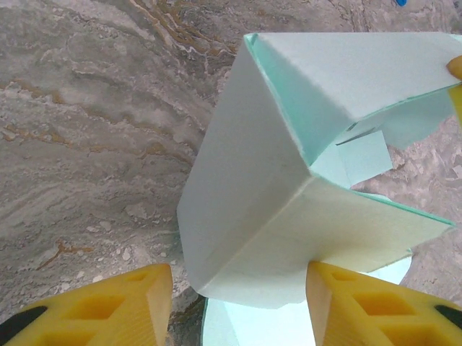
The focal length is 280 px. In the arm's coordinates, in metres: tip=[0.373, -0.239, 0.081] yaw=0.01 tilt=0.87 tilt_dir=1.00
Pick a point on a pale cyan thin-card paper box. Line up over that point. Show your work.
Pale cyan thin-card paper box: pixel (263, 210)
Spot straight below the gripper: (222, 276)
Offset right in the picture ≈ -0.007 m, after correcting for the viewing angle (in raw pixels, the point is right of the landing spot)
Offset up in the picture ≈ 0.020 m
Picture right, in the arm's axes = (cos(yaw), sin(yaw)) = (cos(0.01), sin(0.01)) = (1.000, 0.010)
Picture up, in the arm's axes = (-sin(yaw), cos(yaw)) = (-0.010, 1.000)
Move = offset right * picture right + offset up * picture up = -0.007 * (1.000, 0.010) + 0.020 * (-0.010, 1.000) = (-0.007, 0.020) m
Goal = tip + move = (0.373, -0.239) + (-0.007, 0.020) = (0.366, -0.219) m
Length of the move = sqrt((-0.007)^2 + 0.020^2) = 0.021 m
Lined up before the move (within 0.02 m)? 0.021 >= 0.02, so no
